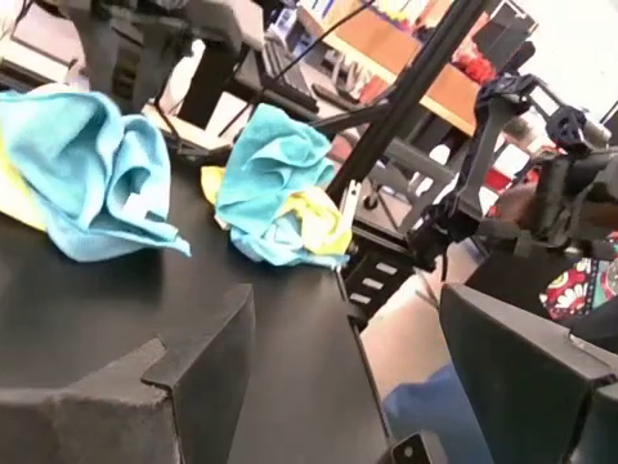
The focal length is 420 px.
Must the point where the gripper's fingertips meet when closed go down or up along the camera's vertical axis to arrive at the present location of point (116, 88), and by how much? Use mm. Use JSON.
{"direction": "up", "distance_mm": 154}

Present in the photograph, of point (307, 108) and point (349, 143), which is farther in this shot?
point (307, 108)

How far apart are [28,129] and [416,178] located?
2794 millimetres

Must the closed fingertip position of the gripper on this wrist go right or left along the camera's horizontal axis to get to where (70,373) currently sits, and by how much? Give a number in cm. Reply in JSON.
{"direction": "left", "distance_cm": 19.1}

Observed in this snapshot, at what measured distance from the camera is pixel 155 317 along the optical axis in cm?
39.4

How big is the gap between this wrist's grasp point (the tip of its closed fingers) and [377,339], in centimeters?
203.7

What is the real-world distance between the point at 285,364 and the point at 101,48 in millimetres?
347

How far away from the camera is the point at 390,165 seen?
3.052 m

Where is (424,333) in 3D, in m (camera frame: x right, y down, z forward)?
(0.650, 0.571, 2.346)

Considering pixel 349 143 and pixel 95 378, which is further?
pixel 349 143

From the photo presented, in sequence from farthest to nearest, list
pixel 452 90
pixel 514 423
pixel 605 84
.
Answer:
pixel 605 84, pixel 452 90, pixel 514 423

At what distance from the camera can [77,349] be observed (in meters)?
0.328

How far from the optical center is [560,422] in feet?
0.206

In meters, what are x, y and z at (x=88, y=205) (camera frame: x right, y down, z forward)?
(-0.207, -0.025, 0.389)

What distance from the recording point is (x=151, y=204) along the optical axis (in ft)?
1.458

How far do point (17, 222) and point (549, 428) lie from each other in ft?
1.485

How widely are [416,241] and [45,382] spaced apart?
2.230 feet

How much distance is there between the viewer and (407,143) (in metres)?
2.709

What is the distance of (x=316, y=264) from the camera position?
62.2 cm

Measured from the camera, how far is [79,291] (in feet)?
1.212

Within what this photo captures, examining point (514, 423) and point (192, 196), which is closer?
point (514, 423)

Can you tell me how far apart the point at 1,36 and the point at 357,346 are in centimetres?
50.4

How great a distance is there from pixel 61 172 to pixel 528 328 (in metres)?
0.431

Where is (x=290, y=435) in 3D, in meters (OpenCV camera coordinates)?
(-0.017, 0.185, 0.376)

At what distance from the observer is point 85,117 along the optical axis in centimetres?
38.6

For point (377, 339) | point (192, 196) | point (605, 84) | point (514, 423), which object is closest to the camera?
point (514, 423)

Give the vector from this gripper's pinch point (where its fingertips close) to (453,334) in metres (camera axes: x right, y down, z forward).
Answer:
(0.024, 0.004, -0.012)
